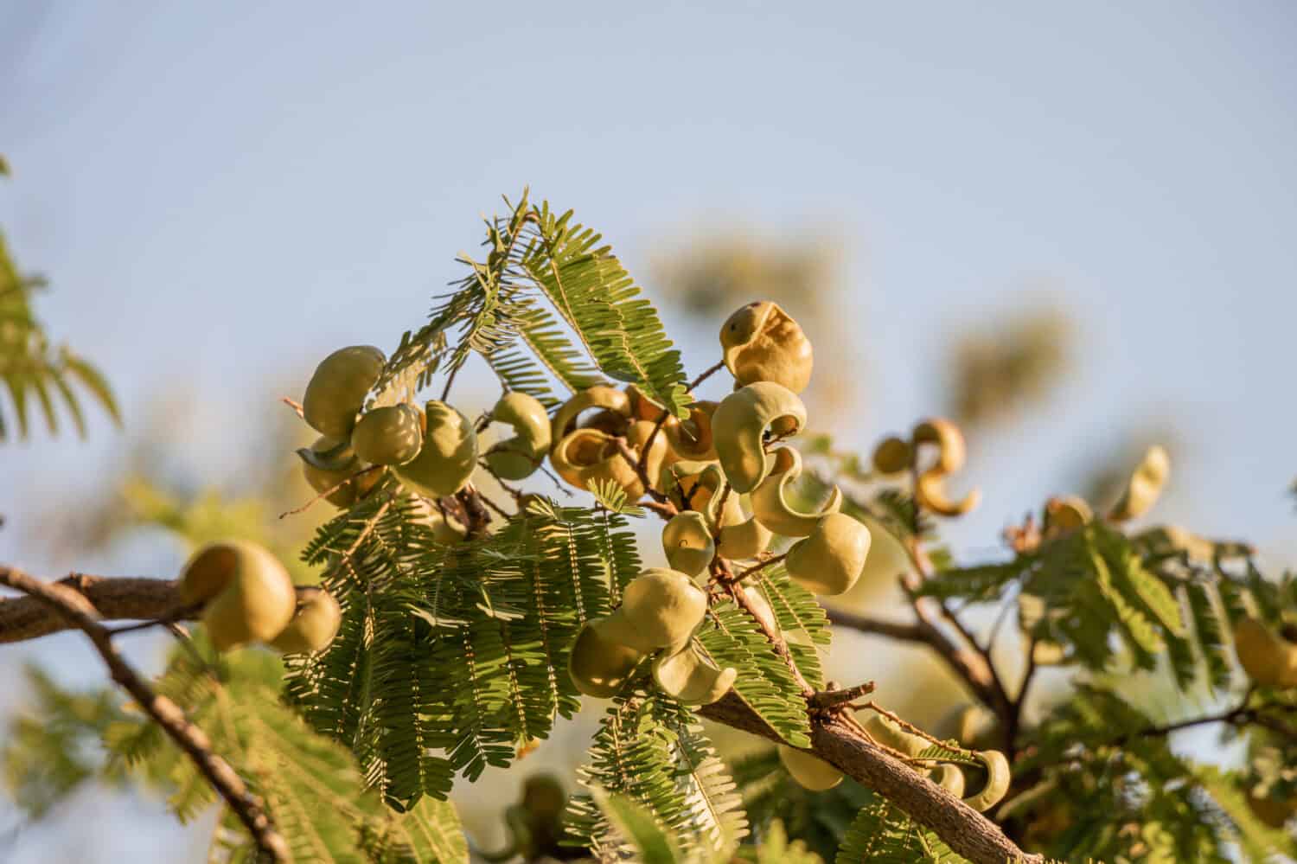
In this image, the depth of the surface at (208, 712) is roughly 569 millimetres.
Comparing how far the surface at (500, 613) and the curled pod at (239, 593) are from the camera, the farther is the surface at (500, 613).
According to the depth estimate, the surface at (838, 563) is 721 millimetres from the camera.
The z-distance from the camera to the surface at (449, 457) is 743 millimetres.
